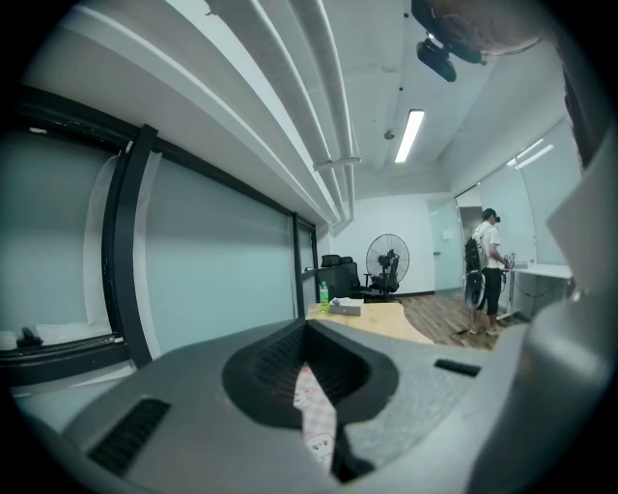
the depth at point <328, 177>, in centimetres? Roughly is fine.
140 cm

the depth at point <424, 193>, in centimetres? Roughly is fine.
289 cm

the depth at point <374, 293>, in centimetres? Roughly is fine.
246 cm

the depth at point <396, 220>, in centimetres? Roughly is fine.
309 cm

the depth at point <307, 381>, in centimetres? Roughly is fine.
40 cm

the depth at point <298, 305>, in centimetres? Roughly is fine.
178 cm

